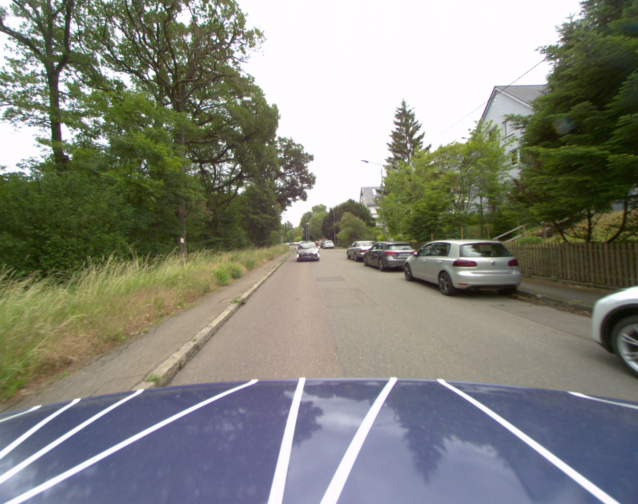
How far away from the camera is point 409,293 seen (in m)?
8.44

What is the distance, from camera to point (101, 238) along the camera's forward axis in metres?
9.77

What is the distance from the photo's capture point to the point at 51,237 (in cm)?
837

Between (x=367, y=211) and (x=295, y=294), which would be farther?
(x=367, y=211)

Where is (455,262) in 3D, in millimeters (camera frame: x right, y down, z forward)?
(3434, 255, 7104)

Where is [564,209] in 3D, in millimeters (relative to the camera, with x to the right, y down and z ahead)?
(5561, -987, 6487)

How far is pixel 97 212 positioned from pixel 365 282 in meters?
10.2

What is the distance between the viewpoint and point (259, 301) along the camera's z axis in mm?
7609

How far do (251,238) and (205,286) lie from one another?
29993 millimetres

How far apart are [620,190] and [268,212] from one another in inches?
1332

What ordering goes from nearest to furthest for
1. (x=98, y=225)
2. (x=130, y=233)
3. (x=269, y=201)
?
(x=98, y=225) < (x=130, y=233) < (x=269, y=201)

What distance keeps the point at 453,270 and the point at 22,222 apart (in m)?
14.1

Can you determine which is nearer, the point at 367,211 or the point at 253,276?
the point at 253,276

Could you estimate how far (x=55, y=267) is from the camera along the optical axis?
27.9 feet

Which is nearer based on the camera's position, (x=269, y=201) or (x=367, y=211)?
(x=269, y=201)

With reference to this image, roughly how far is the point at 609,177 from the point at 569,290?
3.24 meters

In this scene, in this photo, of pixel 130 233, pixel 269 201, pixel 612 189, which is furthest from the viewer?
pixel 269 201

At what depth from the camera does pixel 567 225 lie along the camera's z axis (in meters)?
7.89

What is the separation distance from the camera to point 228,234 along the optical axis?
25790 mm

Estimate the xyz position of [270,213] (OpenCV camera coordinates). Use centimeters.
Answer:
(-709, -550, 3789)

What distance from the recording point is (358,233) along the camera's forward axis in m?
43.2

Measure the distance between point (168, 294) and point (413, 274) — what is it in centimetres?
757

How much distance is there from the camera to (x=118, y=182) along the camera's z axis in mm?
10450
